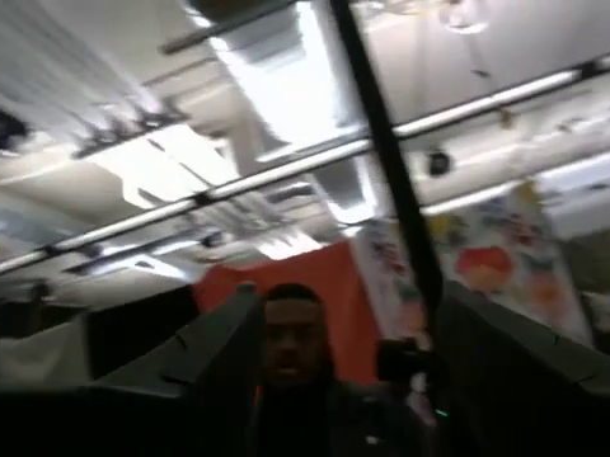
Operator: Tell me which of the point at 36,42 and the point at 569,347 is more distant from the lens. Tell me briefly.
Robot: The point at 36,42 sits farther back.
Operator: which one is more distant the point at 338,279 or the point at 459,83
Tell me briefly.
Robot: Probably the point at 459,83.
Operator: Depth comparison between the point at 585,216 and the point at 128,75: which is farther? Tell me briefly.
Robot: The point at 585,216 is deeper.
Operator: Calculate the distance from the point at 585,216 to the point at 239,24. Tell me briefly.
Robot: Looks like 313 centimeters.
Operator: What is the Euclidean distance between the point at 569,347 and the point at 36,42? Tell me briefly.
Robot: About 231 centimeters apart.
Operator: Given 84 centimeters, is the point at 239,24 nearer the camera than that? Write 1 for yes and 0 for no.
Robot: 0
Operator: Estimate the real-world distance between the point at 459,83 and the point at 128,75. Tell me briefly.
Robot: I'd say 201 centimeters.
